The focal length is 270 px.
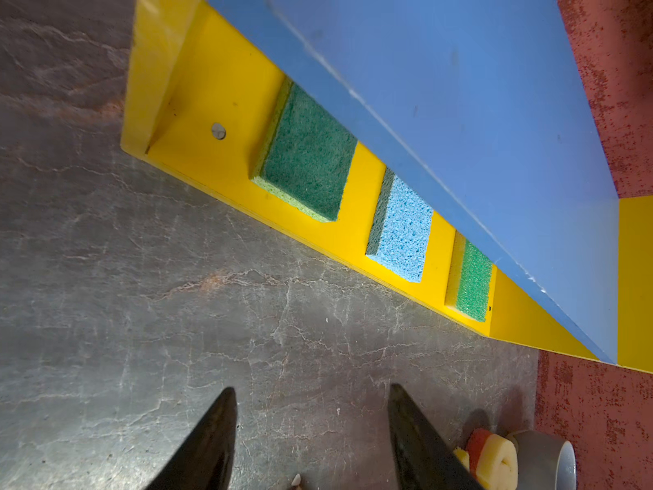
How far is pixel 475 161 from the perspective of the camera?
117 millimetres

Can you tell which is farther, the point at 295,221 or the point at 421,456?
the point at 295,221

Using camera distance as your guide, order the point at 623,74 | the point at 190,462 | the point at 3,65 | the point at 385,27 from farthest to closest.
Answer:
1. the point at 623,74
2. the point at 3,65
3. the point at 385,27
4. the point at 190,462

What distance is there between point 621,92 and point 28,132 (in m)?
0.628

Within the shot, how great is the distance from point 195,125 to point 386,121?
5.47 inches

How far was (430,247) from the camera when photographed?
340 millimetres

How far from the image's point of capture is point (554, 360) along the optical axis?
647 mm

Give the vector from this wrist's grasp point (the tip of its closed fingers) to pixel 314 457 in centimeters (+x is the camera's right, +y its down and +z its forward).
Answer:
(-0.5, 12.0, 14.3)

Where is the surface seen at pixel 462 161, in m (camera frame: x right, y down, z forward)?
(0.053, -0.030, 0.110)

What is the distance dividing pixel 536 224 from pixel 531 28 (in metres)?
0.112

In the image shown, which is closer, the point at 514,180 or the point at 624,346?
the point at 514,180

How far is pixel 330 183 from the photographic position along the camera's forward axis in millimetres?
217

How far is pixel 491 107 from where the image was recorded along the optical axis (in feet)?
0.423

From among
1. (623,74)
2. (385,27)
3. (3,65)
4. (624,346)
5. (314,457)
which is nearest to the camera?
(385,27)

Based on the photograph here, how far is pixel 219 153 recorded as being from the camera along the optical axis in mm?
179

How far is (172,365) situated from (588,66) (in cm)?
56.2

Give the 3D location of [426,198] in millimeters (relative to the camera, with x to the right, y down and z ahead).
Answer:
(38, -17, 109)

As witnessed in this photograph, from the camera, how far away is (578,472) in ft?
1.864

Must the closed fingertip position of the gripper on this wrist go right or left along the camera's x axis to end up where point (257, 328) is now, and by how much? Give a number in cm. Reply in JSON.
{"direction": "left", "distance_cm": 4.7}

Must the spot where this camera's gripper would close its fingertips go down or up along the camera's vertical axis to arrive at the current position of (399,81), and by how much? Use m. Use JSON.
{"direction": "up", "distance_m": 0.098}

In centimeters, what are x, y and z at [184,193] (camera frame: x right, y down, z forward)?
(-9.4, -3.2, 17.7)

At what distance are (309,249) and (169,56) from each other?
0.570 feet

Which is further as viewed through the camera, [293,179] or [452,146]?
[293,179]

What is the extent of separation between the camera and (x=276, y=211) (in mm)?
206

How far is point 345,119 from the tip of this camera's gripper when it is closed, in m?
0.087

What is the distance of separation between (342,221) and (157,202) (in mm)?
145

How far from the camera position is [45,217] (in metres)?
0.134
